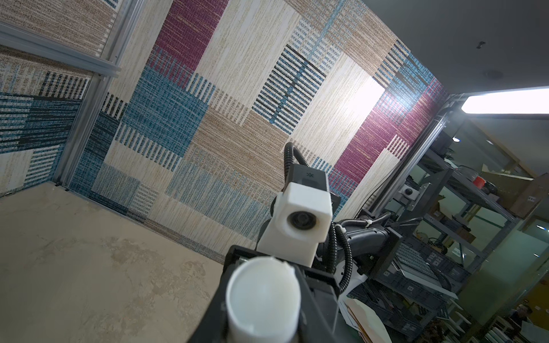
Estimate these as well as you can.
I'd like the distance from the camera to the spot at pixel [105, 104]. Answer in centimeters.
60.3 cm.
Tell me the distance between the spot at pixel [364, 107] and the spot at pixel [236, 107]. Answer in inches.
17.4 in.
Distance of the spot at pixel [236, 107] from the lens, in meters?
0.632 m.
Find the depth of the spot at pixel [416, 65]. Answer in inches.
25.5 in.
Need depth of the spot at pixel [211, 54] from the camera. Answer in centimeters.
59.0 cm.
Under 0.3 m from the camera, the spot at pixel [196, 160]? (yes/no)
No.
